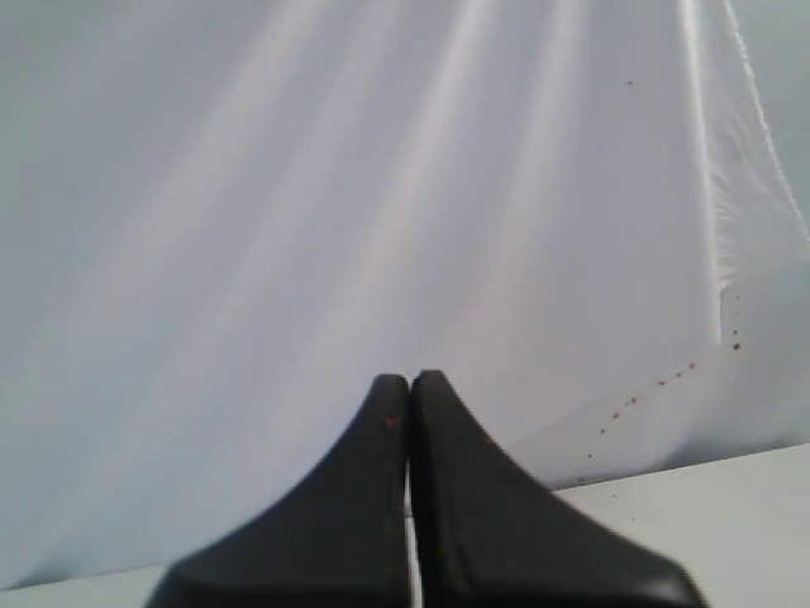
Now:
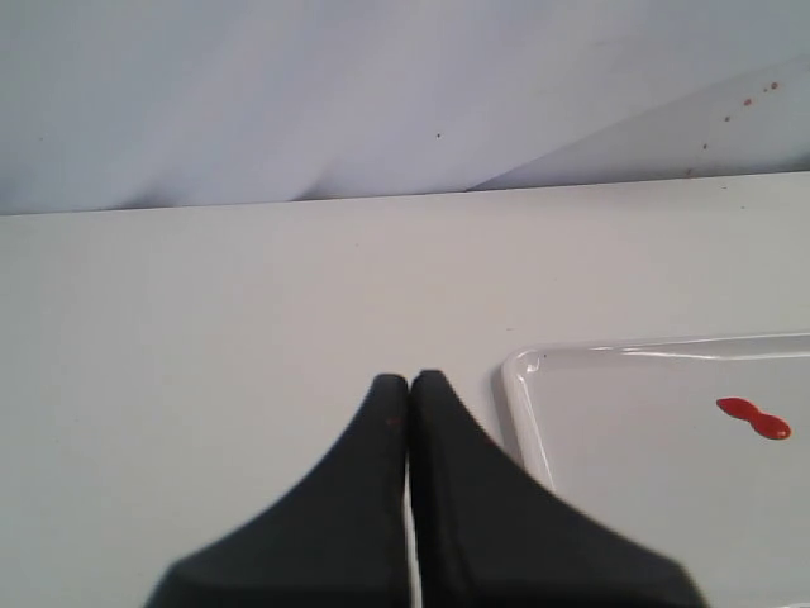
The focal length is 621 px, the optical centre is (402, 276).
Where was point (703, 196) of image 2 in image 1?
[598, 509]
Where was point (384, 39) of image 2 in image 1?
[292, 400]
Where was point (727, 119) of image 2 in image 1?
[602, 431]
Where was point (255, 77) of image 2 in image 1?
[169, 446]
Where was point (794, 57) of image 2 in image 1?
[642, 377]
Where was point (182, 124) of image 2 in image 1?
[93, 498]
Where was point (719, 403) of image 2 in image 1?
out of view
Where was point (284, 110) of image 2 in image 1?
[197, 472]
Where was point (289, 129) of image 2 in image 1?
[202, 489]
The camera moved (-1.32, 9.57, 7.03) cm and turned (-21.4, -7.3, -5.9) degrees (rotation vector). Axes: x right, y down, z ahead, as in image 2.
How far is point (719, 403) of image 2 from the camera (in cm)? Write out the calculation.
In image 1: out of view, so can't triangulate
Depth by eye ≈ 38.3 cm
